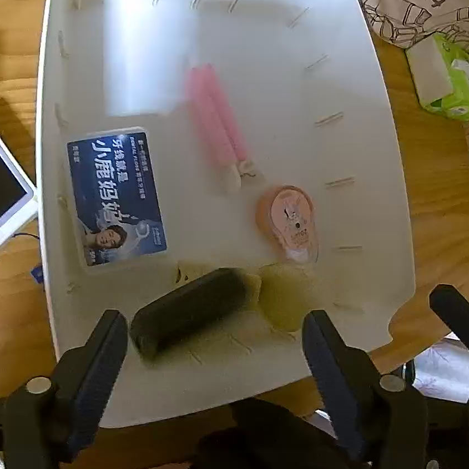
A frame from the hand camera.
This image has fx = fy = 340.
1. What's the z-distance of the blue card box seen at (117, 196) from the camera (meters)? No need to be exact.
0.20
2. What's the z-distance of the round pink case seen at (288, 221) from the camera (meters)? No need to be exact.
0.27
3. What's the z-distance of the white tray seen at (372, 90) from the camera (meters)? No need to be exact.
0.23
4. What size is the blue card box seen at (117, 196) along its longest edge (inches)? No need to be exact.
3
